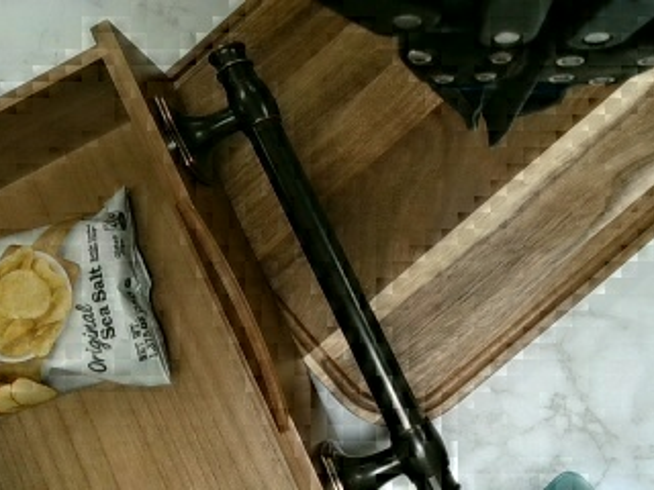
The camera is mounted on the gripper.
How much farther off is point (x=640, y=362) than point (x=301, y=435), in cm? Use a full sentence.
Taking point (x=301, y=435) as the reference, point (x=640, y=362) is farther away by 7.7 cm.
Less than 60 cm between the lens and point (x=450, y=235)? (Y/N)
Y
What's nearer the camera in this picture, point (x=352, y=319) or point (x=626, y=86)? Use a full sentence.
Out of point (x=352, y=319) and point (x=626, y=86), closest to the camera is point (x=352, y=319).
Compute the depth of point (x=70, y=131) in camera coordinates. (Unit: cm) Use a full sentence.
The z-distance from the camera to point (x=70, y=131) is 42.6 cm.
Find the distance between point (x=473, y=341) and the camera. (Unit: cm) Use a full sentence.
The camera's distance to point (x=473, y=341) comes out to 42.1 cm.
